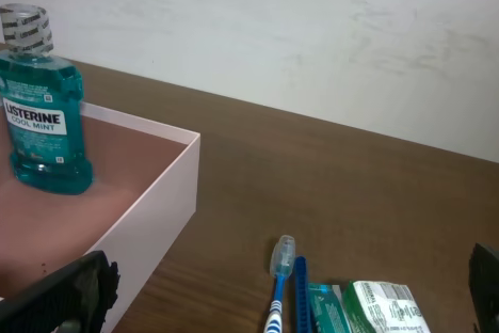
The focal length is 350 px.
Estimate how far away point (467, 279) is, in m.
0.349
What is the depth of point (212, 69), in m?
0.633
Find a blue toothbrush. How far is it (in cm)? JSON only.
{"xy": [279, 285], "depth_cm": 29.3}
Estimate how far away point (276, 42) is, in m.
0.586
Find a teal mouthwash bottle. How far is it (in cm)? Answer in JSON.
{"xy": [43, 101], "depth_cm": 29.4}
